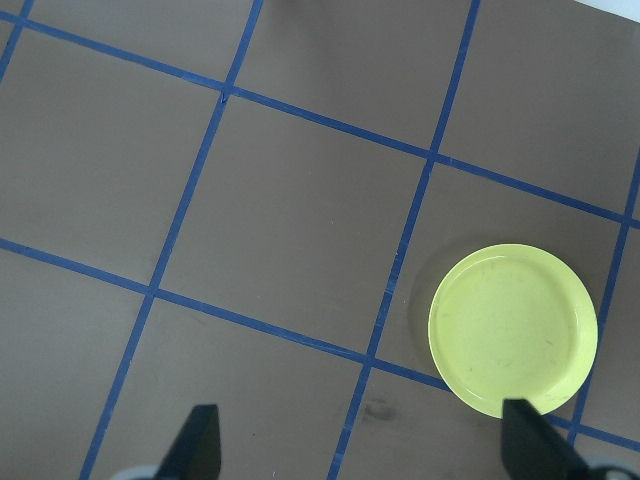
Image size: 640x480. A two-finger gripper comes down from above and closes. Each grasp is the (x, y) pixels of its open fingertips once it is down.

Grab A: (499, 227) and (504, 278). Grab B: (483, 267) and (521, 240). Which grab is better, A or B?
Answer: A

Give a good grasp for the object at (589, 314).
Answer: [[501, 230], [504, 277]]

